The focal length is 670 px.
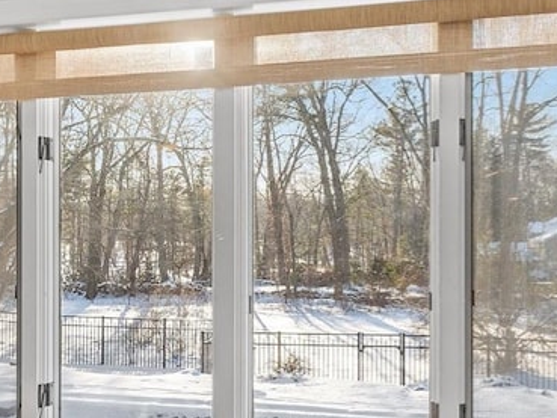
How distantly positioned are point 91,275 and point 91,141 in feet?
1.49

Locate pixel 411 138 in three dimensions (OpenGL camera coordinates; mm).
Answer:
(404, 214, -2058)

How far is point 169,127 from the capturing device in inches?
88.3

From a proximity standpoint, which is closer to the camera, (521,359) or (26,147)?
(521,359)

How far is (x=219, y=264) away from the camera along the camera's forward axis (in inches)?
83.9

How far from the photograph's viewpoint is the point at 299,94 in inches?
84.3

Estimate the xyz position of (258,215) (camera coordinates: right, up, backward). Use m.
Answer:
(-0.06, -0.02, -2.16)

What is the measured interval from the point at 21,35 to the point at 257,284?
3.64 feet

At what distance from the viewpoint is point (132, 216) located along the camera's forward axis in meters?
2.25

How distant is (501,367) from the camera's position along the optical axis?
1.94m

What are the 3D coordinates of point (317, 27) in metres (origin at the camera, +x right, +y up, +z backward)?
(0.12, 0.53, -2.00)

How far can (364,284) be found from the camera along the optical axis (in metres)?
2.06

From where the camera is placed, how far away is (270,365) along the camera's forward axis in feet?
6.96

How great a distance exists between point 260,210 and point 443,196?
57cm

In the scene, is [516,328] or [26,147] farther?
[26,147]

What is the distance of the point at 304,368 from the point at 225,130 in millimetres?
795

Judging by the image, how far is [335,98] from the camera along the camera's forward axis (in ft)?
6.94

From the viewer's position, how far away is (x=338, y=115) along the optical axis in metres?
2.12

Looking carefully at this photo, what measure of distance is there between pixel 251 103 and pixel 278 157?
0.65 feet

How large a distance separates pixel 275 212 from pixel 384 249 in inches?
14.3
